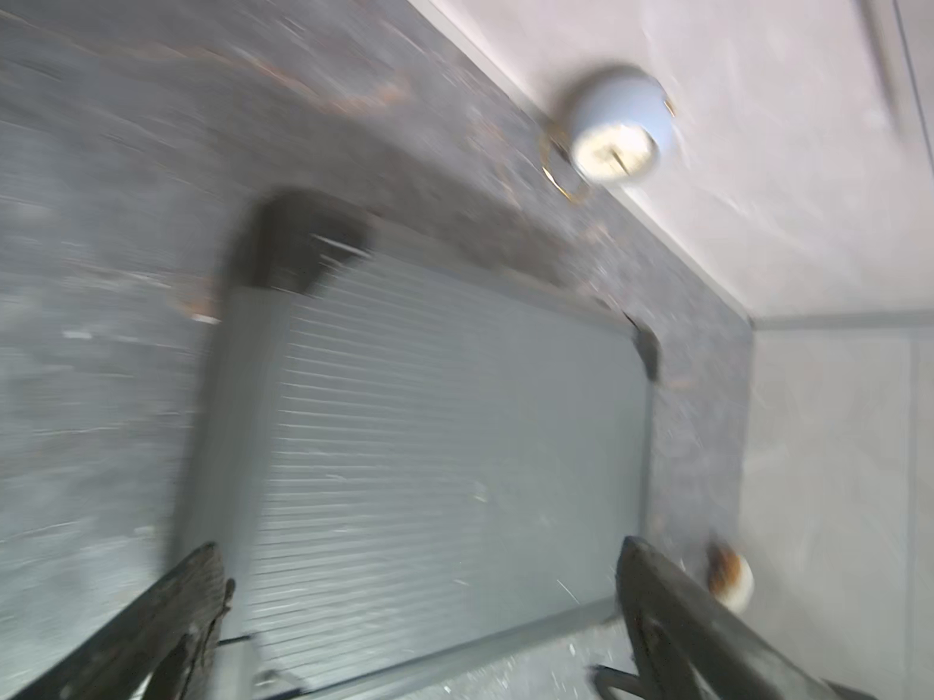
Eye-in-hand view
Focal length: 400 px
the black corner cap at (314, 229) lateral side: Left.
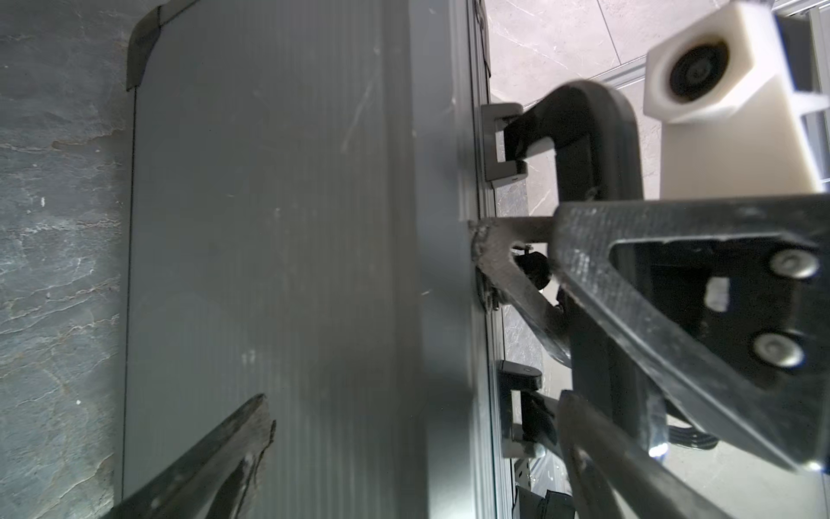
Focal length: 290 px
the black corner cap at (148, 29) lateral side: Left.
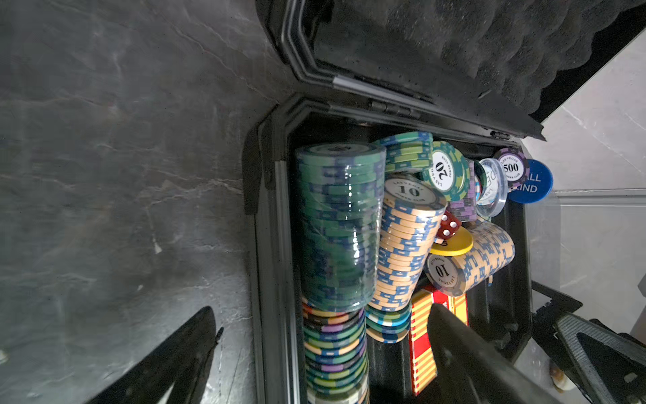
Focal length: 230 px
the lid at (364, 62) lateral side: Right.
